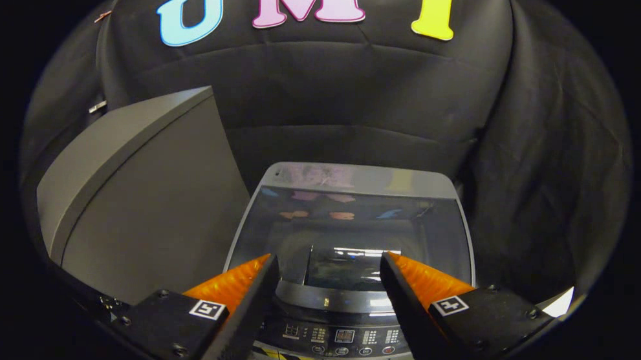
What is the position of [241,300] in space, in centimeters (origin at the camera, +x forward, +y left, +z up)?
(8.7, 4.1, -7.2)

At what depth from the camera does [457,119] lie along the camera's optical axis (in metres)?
0.627

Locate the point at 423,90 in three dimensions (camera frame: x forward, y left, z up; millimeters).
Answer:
(569, -333, 333)

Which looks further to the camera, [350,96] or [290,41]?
[350,96]

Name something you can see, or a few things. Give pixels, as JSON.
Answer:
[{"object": "control panel", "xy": [345, 335]}, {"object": "glass lid", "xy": [356, 223]}, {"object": "washing machine", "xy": [350, 282]}, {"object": "grey cabinet", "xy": [143, 190]}]

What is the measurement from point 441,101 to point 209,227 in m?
0.759

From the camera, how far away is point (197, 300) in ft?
0.240

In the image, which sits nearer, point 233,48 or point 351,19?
point 351,19

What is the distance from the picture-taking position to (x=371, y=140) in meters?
0.737

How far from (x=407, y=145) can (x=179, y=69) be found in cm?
92.4

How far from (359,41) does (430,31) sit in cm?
22.7

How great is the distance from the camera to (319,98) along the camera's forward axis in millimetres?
633

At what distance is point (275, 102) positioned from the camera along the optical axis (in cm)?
65.0

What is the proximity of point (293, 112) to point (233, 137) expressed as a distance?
0.275m

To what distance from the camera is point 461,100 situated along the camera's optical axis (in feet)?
1.864

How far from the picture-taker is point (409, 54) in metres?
0.487

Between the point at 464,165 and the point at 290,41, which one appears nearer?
the point at 290,41

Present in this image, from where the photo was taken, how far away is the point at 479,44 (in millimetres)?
388
